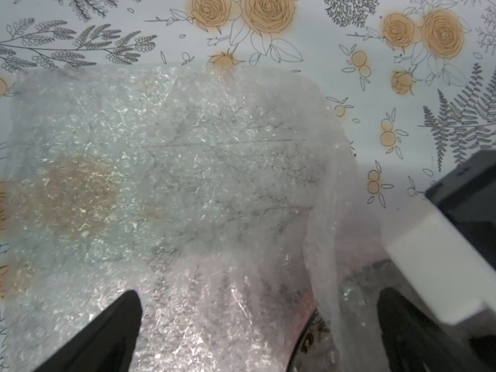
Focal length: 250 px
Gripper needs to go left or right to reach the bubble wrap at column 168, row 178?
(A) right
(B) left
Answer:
B
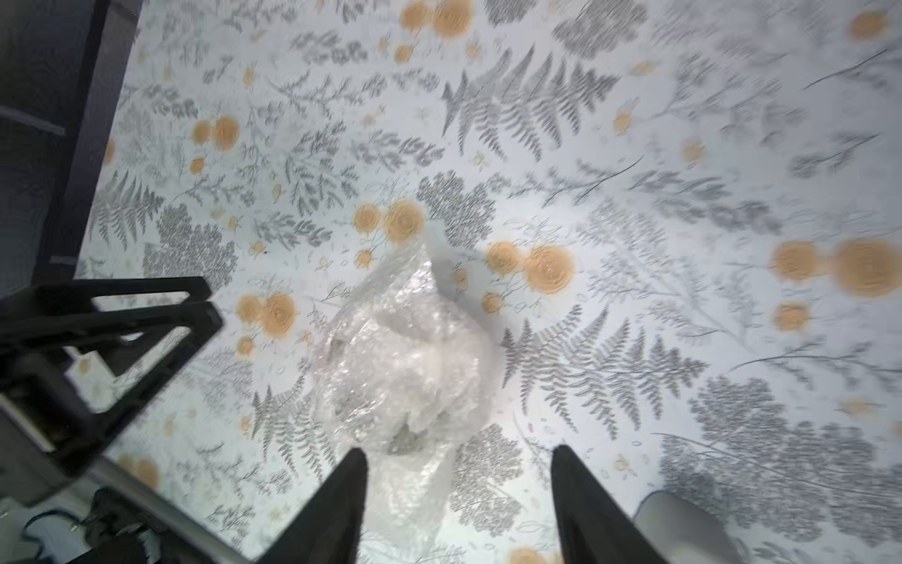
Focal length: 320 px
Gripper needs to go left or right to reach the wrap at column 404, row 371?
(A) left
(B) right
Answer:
A
